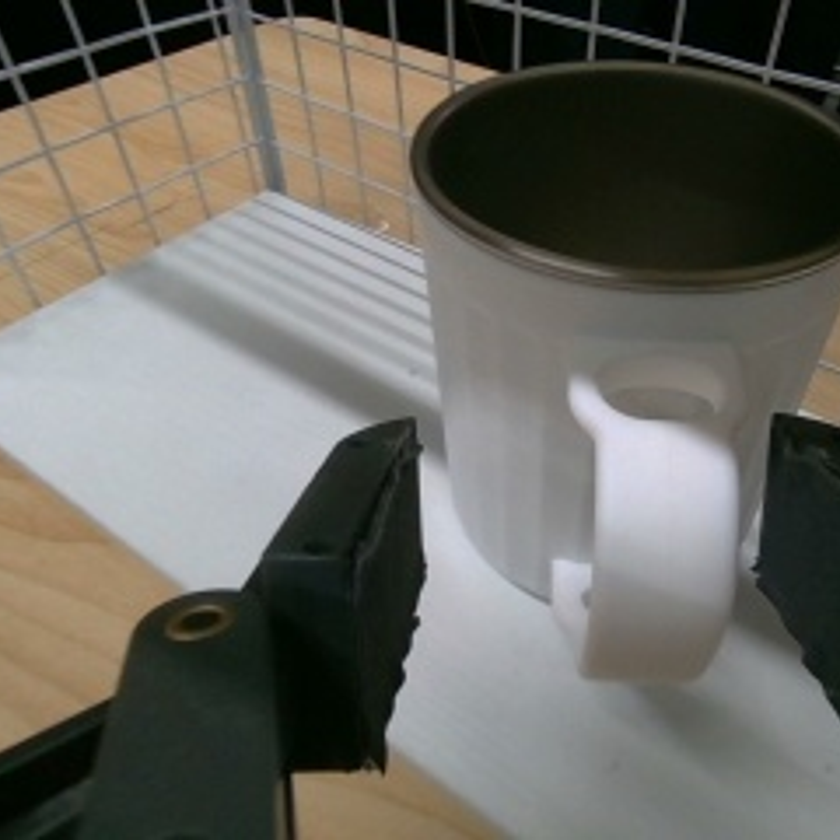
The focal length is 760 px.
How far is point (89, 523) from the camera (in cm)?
22.3
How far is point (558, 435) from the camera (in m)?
0.14
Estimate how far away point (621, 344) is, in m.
0.13
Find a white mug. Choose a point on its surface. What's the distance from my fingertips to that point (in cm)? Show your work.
Where the fingertips would meet: pixel (590, 464), depth: about 11.2 cm
White mug: pixel (631, 351), depth: about 12.6 cm
Ahead = object depth - fingertip depth = 12.6 - 11.2 = 1.4 cm
Right of the fingertips: about 0.8 cm
Down from the fingertips: about -1.8 cm
Straight-line distance = sqrt(ahead^2 + right^2 + down^2) = sqrt(1.4^2 + 0.8^2 + (-1.8)^2) = 2.4 cm
